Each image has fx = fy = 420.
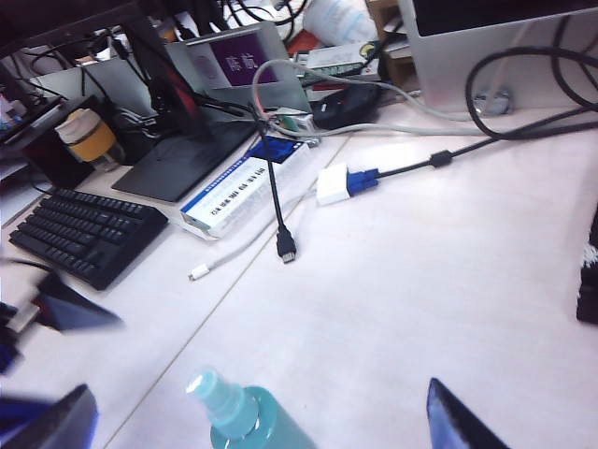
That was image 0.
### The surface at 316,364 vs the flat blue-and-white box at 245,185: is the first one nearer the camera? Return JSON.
{"estimate": true}

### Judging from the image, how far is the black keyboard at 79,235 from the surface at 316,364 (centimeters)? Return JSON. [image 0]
{"estimate_cm": 46.7}

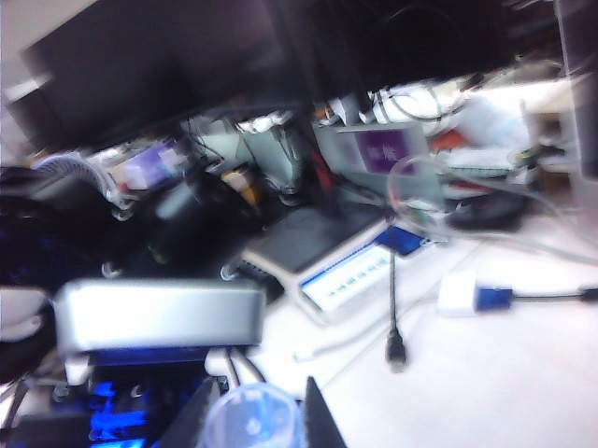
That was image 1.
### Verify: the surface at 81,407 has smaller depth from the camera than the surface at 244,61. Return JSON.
{"estimate": true}

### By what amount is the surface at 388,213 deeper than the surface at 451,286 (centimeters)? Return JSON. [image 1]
{"estimate_cm": 24.8}

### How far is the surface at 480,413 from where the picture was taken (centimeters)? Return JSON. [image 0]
{"estimate_cm": 28.3}

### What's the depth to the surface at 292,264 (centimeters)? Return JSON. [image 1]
{"estimate_cm": 71.9}

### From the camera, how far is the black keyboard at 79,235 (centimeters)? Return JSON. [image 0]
{"estimate_cm": 65.0}

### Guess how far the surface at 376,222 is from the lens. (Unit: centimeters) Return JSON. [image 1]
{"estimate_cm": 74.6}

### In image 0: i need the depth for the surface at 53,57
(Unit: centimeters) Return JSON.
{"estimate_cm": 121.5}

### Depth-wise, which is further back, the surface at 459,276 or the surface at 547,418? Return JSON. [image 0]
{"estimate": "surface at 459,276"}

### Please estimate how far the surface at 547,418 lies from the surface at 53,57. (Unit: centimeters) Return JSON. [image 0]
{"estimate_cm": 141.6}

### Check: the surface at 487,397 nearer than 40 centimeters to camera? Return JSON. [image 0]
{"estimate": true}

